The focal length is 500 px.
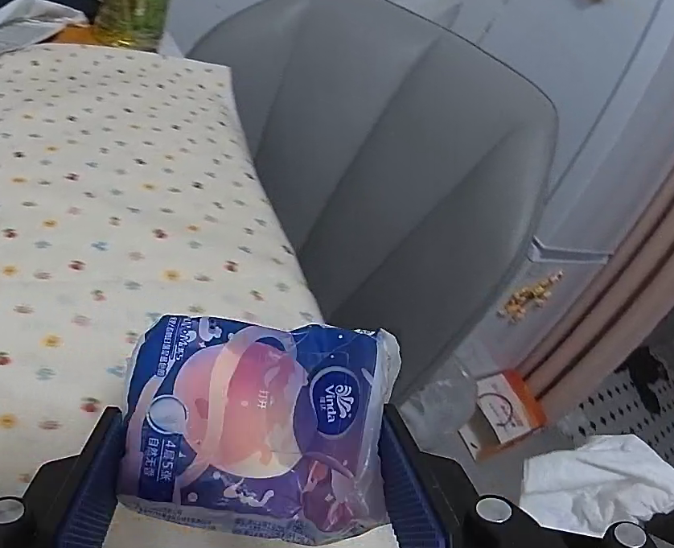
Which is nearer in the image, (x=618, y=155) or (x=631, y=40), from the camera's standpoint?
(x=631, y=40)

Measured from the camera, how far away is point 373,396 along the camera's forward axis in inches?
4.56

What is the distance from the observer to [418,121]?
21.85 inches

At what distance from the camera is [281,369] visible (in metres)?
0.115

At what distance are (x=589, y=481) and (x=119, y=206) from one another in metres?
0.301

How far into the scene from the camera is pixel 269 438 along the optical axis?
0.105 m

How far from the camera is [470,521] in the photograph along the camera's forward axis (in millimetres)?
77

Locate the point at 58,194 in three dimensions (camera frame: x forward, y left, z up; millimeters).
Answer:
(268, 170, 51)

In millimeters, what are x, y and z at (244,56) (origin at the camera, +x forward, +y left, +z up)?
(567, 107, 272)

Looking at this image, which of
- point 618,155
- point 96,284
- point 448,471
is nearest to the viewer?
point 448,471

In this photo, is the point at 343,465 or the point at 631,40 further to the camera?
the point at 631,40

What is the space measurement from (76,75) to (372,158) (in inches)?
13.56

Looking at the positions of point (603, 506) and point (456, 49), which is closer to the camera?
point (603, 506)

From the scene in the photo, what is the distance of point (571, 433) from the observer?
60.89 inches

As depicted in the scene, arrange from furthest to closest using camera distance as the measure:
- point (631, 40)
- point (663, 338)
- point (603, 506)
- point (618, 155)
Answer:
point (663, 338) > point (618, 155) > point (631, 40) > point (603, 506)

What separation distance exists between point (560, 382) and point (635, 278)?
391 millimetres

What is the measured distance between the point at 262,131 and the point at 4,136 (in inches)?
14.34

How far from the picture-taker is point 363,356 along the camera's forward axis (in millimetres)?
121

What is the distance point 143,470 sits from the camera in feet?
0.319

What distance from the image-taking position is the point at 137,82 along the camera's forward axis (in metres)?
0.424

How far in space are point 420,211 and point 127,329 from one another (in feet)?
1.280

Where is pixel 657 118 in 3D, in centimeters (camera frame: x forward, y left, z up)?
(85.5, -69.8, 32.5)

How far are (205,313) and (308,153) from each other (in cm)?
39.8
